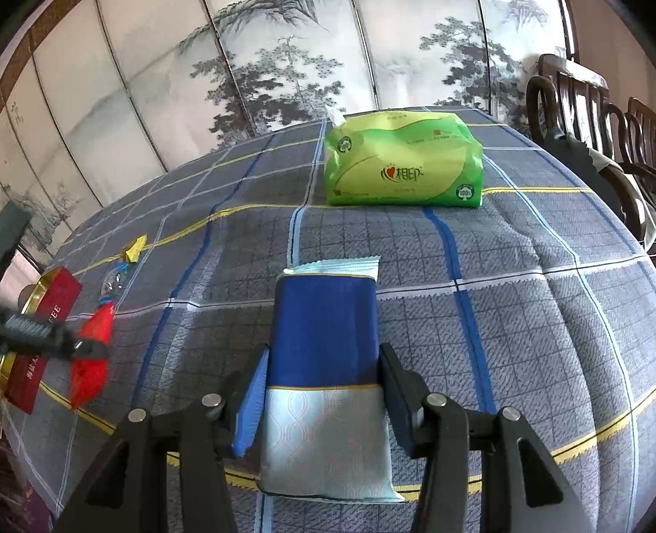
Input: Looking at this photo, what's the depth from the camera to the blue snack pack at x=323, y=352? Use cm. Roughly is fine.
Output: 11 centimeters.
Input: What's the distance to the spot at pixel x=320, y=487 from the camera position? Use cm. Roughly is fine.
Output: 7 centimeters.
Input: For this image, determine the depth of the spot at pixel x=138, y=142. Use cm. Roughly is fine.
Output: 87 centimeters.
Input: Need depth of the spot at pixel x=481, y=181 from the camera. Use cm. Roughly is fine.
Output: 17 centimeters.
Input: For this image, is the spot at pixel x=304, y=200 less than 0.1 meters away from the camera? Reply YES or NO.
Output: NO.
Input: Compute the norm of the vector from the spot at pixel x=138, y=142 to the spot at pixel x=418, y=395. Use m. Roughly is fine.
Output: 1.35 meters.
